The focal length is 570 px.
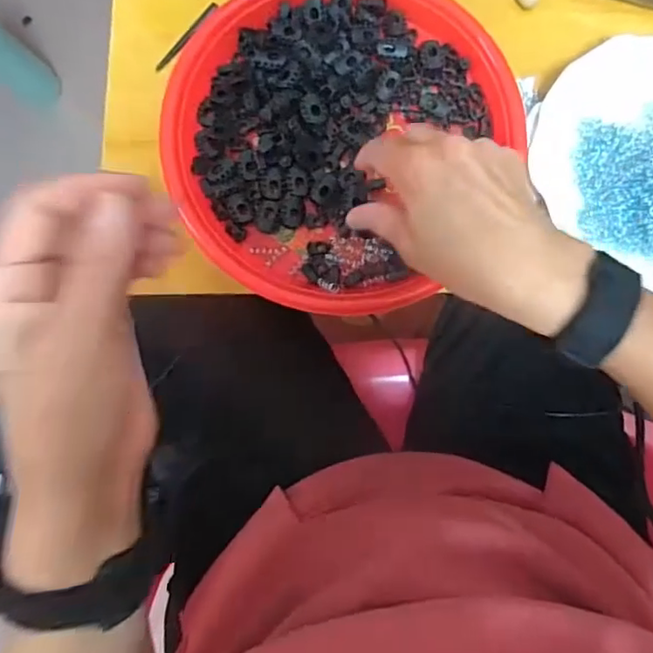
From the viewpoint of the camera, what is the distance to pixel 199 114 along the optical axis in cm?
39.4

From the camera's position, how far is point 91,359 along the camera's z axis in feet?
0.761

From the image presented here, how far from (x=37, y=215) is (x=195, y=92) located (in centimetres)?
20.0

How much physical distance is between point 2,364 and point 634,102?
41.7 centimetres

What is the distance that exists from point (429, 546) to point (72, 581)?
0.177m

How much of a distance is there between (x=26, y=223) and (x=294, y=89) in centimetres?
21.6

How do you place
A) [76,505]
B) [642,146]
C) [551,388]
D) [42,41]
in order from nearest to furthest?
[76,505] < [642,146] < [551,388] < [42,41]

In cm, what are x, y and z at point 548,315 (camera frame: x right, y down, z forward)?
(10.6, -0.6, 26.4)

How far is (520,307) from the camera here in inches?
10.57

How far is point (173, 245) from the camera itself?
0.260 m

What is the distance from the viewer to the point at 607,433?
41.7 centimetres

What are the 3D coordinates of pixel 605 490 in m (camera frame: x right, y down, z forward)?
(0.203, 0.116, 0.416)

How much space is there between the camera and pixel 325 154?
389 mm

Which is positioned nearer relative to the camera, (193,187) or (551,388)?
(193,187)

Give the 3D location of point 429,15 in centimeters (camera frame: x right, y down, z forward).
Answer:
(7.4, -22.5, 38.1)

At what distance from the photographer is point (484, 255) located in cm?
26.9

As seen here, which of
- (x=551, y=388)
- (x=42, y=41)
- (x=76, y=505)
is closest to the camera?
(x=76, y=505)

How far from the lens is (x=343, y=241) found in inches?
15.39

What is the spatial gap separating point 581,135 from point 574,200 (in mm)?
50

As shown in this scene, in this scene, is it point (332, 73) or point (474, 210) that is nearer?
point (474, 210)

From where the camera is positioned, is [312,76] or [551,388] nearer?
[312,76]

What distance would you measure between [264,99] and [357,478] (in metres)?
0.277

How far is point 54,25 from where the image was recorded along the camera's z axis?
0.996m
